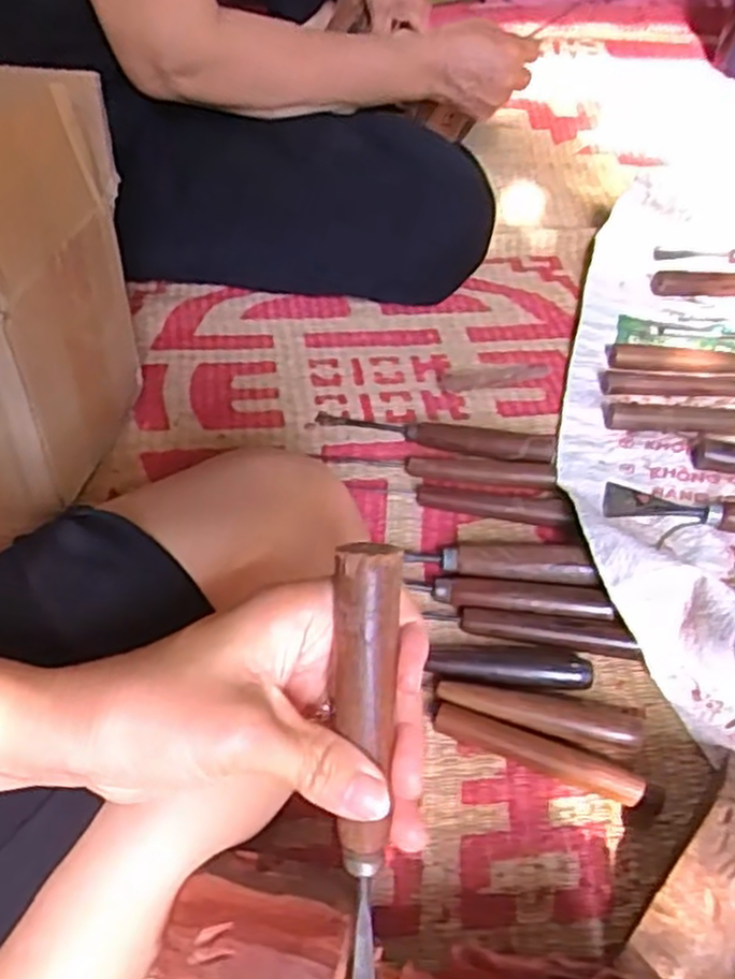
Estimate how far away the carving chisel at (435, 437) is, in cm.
57.7
